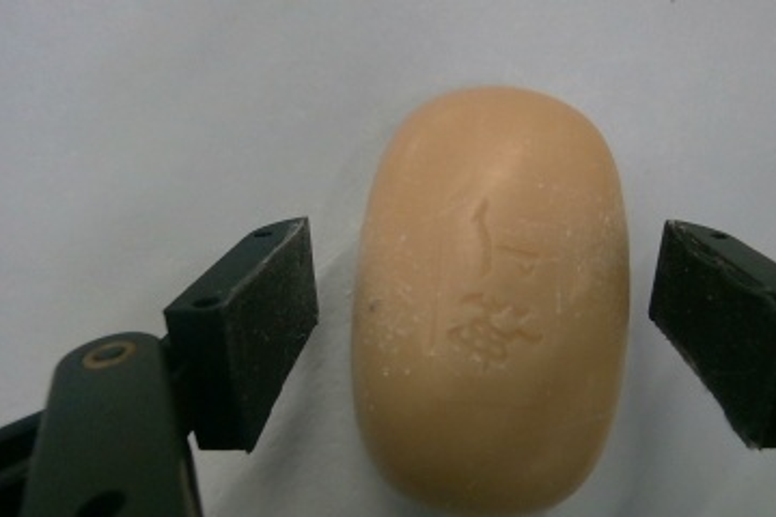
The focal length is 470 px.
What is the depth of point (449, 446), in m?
0.09
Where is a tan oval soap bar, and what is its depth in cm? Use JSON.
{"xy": [490, 306], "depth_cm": 9.1}
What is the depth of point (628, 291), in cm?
9.2
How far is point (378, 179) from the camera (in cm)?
10.5
